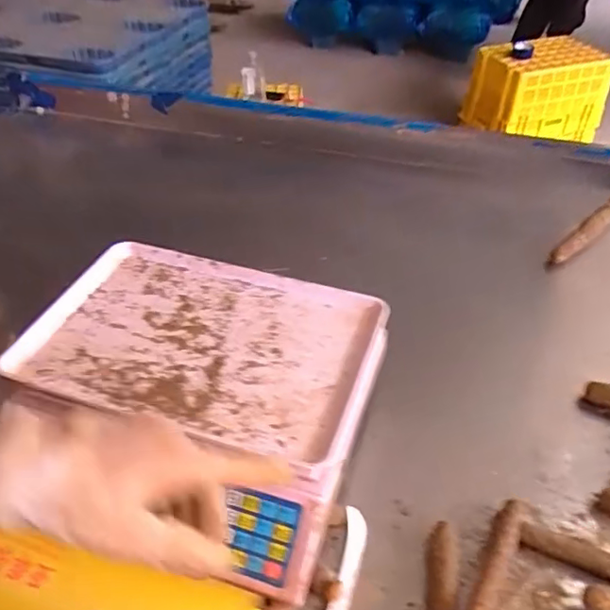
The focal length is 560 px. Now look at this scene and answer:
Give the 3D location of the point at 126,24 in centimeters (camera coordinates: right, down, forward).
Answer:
(-78.8, -122.0, 260.9)

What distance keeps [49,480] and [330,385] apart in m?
0.30

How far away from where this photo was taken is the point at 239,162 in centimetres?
124.4

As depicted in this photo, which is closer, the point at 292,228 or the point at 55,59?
the point at 292,228

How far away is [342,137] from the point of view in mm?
1152

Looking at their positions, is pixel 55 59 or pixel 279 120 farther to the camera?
pixel 55 59

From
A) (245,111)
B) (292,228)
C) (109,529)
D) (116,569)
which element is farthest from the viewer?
(292,228)

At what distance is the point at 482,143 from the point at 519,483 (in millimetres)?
731

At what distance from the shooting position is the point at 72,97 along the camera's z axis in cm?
127.4

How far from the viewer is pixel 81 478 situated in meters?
0.27

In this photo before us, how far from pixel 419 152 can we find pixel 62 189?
84.5cm

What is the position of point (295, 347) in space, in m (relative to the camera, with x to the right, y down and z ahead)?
(-0.011, 0.044, 0.571)

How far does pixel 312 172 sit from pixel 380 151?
152mm

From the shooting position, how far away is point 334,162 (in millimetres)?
1206

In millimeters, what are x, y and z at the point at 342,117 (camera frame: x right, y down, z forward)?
(71, -357, 1137)

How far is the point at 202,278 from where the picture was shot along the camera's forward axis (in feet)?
2.13

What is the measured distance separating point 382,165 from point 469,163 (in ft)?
0.56

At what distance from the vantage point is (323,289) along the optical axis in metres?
0.64

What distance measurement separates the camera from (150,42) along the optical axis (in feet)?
8.61

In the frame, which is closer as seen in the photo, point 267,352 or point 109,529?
point 109,529

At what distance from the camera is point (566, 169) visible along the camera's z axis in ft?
3.67

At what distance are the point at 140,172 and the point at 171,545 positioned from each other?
1.16m

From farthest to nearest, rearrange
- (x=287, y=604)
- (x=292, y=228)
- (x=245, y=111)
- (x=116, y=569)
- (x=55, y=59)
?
(x=55, y=59)
(x=292, y=228)
(x=245, y=111)
(x=287, y=604)
(x=116, y=569)
